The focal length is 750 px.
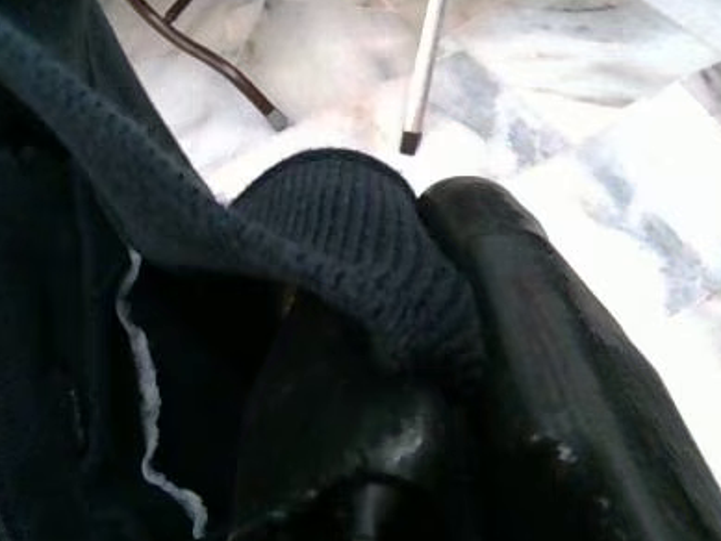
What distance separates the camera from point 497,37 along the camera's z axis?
119.3cm

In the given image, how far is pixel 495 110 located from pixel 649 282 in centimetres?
34.2

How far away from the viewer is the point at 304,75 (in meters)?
1.18

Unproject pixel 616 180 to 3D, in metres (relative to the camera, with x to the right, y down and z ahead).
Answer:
(0.339, -0.119, 1.009)

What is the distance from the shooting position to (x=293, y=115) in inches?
44.14

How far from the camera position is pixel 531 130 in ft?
3.52

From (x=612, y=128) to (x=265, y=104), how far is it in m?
0.49

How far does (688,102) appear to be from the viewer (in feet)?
3.55

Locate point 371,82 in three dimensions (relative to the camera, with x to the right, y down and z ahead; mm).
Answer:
(17, -289, 1153)

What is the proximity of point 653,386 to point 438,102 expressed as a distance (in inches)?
42.38

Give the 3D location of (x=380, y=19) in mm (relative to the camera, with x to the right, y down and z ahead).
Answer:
(34, -417, 1241)

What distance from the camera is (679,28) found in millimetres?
1176

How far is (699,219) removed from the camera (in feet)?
3.17

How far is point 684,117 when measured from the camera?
106.6 cm

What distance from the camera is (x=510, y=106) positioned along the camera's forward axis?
1.10 meters

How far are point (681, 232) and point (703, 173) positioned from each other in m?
0.11

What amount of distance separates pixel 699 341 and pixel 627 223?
0.18 meters
